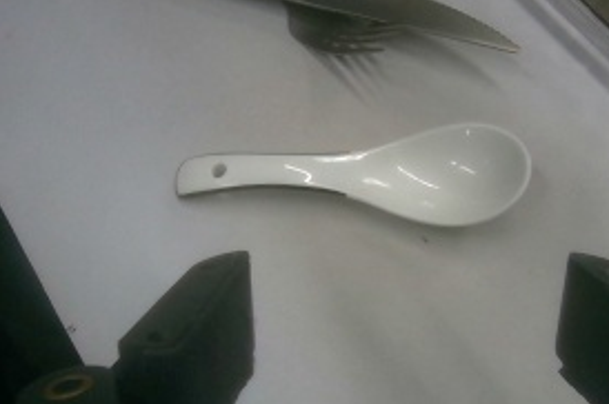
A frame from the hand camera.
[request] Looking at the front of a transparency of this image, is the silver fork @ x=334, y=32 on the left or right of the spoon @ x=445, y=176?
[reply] left
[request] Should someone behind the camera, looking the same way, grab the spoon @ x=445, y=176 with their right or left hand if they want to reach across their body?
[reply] left
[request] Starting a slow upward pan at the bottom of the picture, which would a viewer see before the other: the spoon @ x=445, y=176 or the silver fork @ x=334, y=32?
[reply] the spoon
